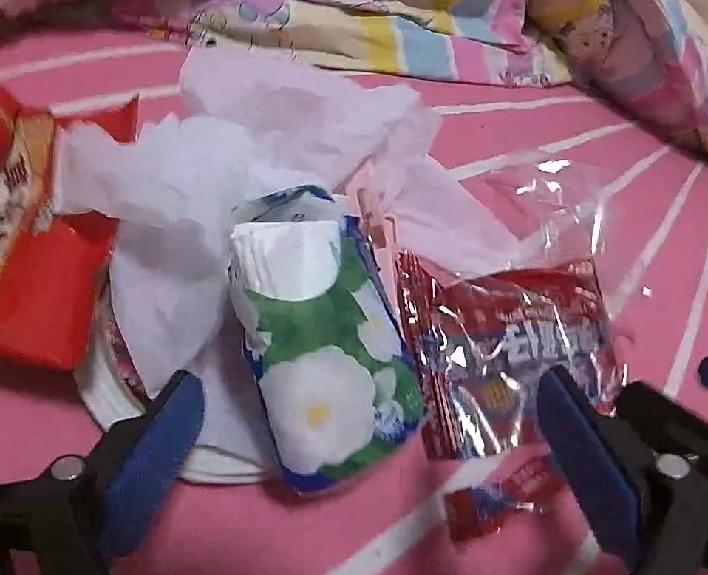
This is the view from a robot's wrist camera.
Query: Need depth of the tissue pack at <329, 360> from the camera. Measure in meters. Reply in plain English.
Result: The depth of the tissue pack at <329, 360> is 0.116 m.
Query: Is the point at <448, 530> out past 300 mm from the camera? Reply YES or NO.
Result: NO
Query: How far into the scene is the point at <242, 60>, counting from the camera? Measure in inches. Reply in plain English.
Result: The point at <242, 60> is at a depth of 6.3 in.
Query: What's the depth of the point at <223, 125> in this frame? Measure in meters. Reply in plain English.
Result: The point at <223, 125> sits 0.148 m from the camera.
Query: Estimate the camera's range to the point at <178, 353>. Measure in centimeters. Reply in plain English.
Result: The range from the camera to the point at <178, 353> is 12.6 cm.
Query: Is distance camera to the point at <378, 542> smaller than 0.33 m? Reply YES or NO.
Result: YES
